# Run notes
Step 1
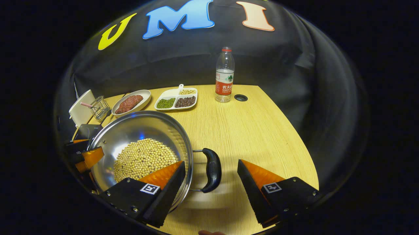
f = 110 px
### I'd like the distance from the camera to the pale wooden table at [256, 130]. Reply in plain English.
Estimated at 27.1 cm.

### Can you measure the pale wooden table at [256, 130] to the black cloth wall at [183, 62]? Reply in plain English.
44.5 cm

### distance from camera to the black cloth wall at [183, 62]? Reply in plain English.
Roughly 41.1 cm from the viewpoint.

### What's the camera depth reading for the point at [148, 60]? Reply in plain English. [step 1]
37.2 cm or so.

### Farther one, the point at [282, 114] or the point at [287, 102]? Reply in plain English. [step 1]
The point at [287, 102] is further.

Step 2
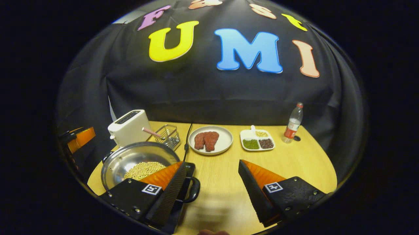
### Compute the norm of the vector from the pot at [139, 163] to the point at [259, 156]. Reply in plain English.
approx 46.7 cm

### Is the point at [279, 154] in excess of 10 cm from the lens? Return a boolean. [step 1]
true

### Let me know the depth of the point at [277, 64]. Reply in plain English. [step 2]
39.4 cm from the camera.

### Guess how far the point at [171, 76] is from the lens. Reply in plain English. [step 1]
Its depth is about 46.2 cm.

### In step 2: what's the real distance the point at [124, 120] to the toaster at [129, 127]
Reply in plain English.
It's about 6.8 cm.

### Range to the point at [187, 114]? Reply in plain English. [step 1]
The camera is 33.4 cm from the point at [187, 114].

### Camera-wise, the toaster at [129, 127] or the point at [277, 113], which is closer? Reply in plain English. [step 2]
The toaster at [129, 127] is closest.

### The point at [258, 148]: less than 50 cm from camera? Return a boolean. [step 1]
true

